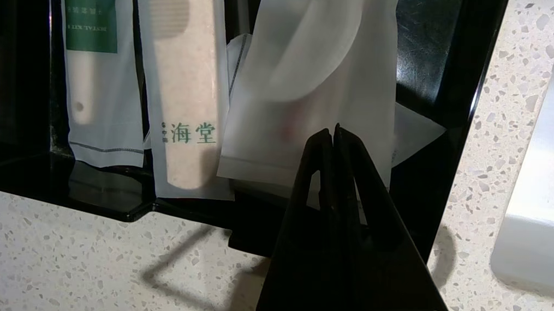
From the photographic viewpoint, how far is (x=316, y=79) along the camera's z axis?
0.466 ft

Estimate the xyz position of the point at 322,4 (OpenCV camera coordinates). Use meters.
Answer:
(0.018, -0.060, 0.140)

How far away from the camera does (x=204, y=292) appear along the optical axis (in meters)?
0.21

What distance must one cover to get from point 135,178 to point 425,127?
0.484 feet

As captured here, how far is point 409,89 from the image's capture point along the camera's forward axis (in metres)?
0.16

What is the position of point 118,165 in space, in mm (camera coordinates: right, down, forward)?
(-84, 5, 194)

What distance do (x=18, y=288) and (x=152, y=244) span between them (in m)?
0.10

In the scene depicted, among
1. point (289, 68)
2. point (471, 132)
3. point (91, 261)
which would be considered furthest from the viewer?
point (91, 261)

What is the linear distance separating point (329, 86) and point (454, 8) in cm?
6.9

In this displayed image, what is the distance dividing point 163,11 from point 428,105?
125mm

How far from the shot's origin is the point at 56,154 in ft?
0.67

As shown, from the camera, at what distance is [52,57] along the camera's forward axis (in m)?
0.19

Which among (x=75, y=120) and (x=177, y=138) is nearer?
(x=177, y=138)

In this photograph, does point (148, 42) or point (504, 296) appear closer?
point (148, 42)

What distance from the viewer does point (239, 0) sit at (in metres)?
0.17

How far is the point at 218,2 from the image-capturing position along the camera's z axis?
0.15 m

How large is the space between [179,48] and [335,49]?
0.216ft

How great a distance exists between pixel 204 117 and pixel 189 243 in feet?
0.28

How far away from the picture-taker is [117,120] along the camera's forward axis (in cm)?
18.5

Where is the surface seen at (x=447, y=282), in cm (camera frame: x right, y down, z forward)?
(9.2, 6.8, 18.2)

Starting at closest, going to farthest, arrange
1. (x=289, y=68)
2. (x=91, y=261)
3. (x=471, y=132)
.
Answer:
(x=289, y=68) → (x=471, y=132) → (x=91, y=261)

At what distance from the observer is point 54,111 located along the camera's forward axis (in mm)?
198

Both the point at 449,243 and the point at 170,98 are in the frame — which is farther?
the point at 449,243
